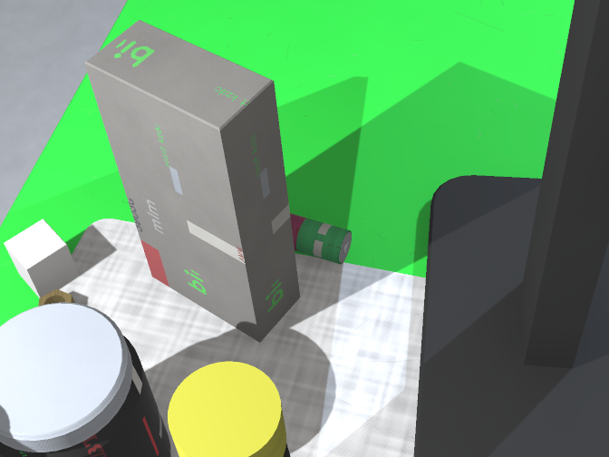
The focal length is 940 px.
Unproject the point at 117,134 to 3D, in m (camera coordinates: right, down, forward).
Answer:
(-0.093, -0.047, 0.469)

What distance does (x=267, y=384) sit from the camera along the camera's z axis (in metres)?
0.25

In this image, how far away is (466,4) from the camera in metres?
0.72

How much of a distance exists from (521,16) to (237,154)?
0.36 metres

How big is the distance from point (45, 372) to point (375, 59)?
0.37 meters

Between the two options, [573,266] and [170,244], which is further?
[170,244]

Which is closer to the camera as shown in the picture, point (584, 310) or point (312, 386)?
point (584, 310)

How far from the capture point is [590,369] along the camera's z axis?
1.633 feet

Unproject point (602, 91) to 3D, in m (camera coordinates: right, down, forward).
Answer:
(0.111, -0.051, 0.352)

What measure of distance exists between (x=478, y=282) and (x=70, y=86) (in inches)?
53.72

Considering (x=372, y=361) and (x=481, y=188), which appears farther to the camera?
(x=481, y=188)

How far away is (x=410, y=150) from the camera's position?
623 mm

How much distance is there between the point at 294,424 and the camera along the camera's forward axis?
0.50 meters

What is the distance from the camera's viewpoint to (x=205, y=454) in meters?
0.24

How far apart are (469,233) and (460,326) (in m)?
0.07

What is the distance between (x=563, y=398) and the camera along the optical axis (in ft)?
1.60

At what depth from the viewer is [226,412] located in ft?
0.81
